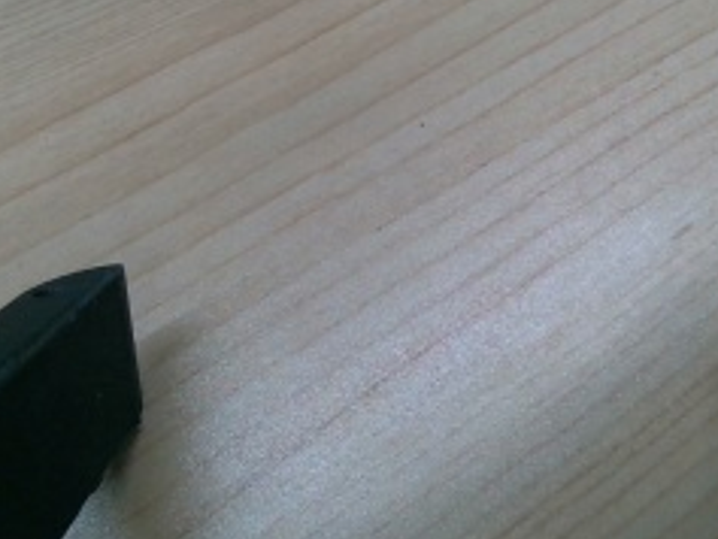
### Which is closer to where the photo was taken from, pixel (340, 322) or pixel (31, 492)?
pixel (31, 492)

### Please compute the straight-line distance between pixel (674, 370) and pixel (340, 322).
7.0 cm

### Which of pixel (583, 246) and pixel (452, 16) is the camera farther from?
pixel (452, 16)

